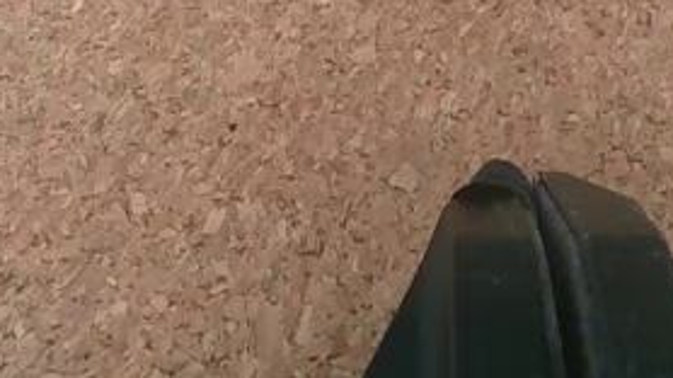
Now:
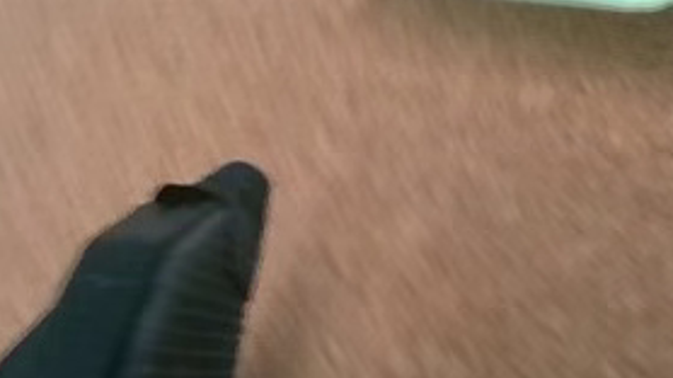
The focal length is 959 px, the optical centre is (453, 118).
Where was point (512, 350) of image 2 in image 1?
[352, 205]
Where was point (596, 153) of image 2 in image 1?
out of view
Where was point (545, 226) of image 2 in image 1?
[407, 70]
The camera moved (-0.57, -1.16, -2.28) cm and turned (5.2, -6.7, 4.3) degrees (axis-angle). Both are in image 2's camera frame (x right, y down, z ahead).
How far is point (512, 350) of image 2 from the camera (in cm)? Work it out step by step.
Same point in image 1: (352, 205)
Lens distortion: small
With the camera's turn undone = (352, 205) rotated by (-5.2, 6.7, -4.3) degrees = (474, 296)
Parallax in y = 296 - 350 = -54 px
Pixels from centre = 296 - 118 = 178 px
Depth = (focal length × move down - pixels from centre × move ahead) / parallax = (959 × (-1.16) - 178 × (-2.28)) / (-54) = (-1112.44 - (-405.84)) / (-54) = -706.6 / (-54) = 13.1 cm
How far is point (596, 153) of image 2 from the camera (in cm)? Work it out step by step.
Same point in image 1: out of view, so can't triangulate
Depth by eye ≈ 15.6 cm
